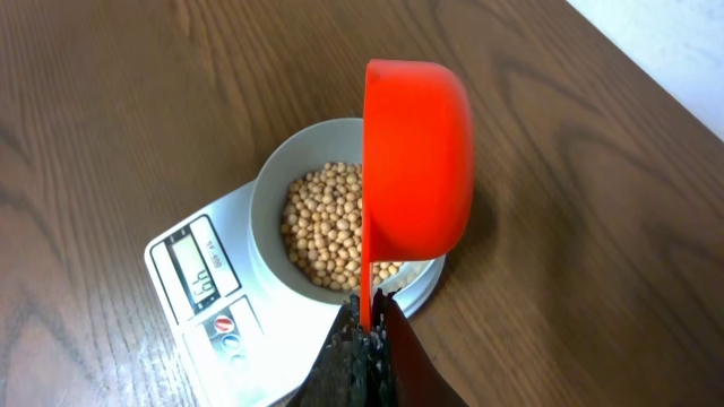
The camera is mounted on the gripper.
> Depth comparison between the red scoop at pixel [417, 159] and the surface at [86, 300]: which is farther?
the surface at [86, 300]
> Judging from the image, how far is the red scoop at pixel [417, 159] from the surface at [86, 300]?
12.7 inches
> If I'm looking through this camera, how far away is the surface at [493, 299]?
11.0 inches
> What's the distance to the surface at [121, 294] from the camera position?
11.5 inches
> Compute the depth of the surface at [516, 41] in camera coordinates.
14.1 inches
